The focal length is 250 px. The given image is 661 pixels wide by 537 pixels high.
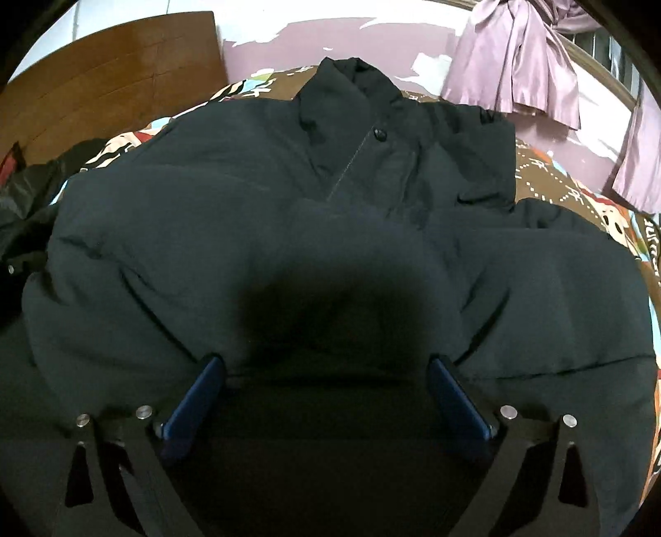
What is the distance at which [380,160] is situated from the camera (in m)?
0.176

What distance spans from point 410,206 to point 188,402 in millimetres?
168

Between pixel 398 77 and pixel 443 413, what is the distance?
984 millimetres

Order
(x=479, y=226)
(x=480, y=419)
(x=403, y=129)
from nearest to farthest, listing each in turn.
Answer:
(x=480, y=419) < (x=479, y=226) < (x=403, y=129)

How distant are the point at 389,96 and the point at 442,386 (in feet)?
0.854

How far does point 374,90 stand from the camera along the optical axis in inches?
7.50

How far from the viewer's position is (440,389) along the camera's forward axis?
94 millimetres

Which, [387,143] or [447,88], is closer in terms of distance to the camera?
[387,143]

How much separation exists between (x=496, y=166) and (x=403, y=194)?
0.093 m

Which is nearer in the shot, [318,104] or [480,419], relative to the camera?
[480,419]

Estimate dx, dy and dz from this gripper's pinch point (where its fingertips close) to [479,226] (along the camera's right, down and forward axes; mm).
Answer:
(98, -76, 11)

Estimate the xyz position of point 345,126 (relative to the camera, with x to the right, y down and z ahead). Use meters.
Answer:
(0.015, -0.132, 0.179)

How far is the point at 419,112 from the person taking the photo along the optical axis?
0.668 feet

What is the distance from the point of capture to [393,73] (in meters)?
0.635

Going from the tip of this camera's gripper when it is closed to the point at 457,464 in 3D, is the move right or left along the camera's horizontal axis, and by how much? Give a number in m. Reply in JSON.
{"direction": "right", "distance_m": 0.039}

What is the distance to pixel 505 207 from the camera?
152mm

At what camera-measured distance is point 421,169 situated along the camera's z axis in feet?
0.572

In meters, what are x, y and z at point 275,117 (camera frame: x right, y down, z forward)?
(-0.046, -0.149, 0.185)

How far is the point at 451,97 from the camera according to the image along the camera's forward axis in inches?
22.79

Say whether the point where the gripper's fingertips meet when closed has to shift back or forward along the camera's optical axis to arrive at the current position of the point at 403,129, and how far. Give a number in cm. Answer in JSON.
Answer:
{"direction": "forward", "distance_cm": 7.1}

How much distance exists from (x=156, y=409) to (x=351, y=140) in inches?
8.28

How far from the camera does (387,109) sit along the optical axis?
0.199m

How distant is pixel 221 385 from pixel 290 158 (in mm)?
157

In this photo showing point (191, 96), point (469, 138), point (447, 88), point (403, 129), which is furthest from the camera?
point (191, 96)

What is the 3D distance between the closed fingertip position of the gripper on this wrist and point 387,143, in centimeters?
17.4

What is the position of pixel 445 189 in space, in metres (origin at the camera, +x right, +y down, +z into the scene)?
(0.088, -0.072, 0.163)
